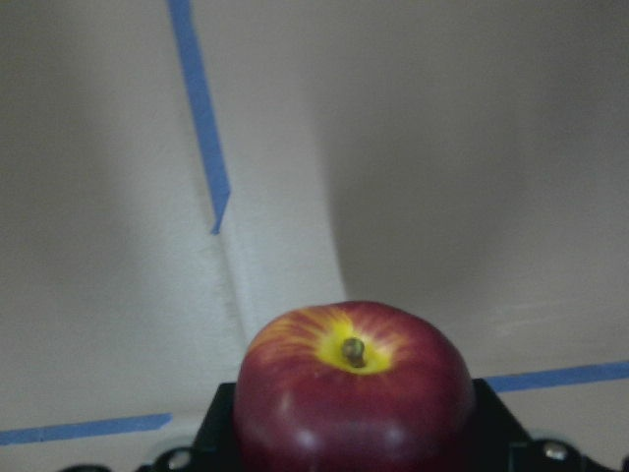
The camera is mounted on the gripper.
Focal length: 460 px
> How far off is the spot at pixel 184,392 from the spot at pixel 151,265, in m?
0.073 m
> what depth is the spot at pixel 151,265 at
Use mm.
226 mm
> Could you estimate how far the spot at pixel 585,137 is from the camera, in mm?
189 mm
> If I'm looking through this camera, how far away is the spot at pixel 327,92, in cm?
19.4 cm
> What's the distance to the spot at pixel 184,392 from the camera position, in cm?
24.7 cm
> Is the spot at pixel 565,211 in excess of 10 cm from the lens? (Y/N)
Y
